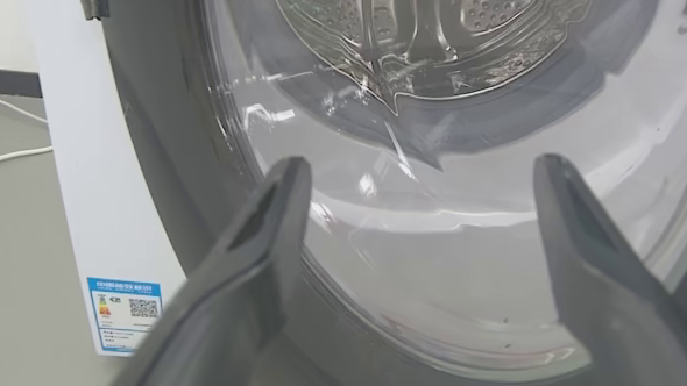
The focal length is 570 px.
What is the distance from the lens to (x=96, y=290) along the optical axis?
607mm

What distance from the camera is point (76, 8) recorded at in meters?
0.42

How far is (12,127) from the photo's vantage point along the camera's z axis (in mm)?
1083

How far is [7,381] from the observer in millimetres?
675

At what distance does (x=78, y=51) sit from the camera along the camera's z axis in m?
0.45

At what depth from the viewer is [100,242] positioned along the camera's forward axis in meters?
0.57

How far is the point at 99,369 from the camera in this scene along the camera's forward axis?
688 millimetres
